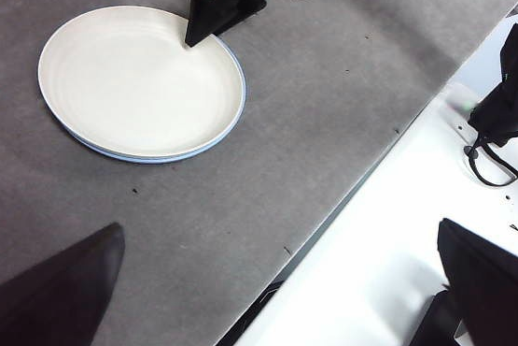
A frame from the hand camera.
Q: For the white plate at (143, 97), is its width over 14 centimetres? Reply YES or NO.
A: YES
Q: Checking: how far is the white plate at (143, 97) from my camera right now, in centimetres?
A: That's 46.8 centimetres.
